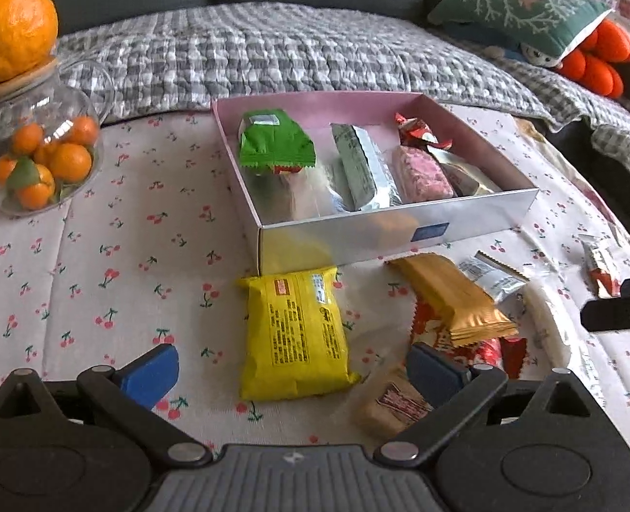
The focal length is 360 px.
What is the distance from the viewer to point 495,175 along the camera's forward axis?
312mm

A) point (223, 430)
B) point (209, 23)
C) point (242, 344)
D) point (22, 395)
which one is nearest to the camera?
point (22, 395)

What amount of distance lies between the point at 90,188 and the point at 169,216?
0.10 meters

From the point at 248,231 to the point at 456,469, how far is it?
199mm

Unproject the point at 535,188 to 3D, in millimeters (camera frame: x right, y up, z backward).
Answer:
(194, 59, -270)

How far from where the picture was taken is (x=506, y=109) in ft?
1.55

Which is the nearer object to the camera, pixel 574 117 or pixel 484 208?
pixel 484 208

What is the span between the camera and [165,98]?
0.34 meters

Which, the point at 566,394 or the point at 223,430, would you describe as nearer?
the point at 566,394

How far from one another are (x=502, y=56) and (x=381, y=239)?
2.375 feet

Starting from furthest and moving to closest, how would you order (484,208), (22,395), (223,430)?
1. (484,208)
2. (223,430)
3. (22,395)

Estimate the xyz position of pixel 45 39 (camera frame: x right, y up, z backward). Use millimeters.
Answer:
(-213, 178, -190)

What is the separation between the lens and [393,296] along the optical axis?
0.23 m

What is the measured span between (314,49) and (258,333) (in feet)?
1.23

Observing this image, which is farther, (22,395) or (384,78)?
(384,78)

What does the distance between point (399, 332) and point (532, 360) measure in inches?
3.79

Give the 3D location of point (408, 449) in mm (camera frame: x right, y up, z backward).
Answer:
(18, -37, -60)

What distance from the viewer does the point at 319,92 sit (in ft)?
1.12

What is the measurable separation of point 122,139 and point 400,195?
0.947ft

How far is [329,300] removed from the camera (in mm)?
203

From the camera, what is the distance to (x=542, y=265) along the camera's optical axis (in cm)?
25.5

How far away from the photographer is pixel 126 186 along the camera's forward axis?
28.7 cm

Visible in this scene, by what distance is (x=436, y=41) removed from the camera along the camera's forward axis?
0.60m
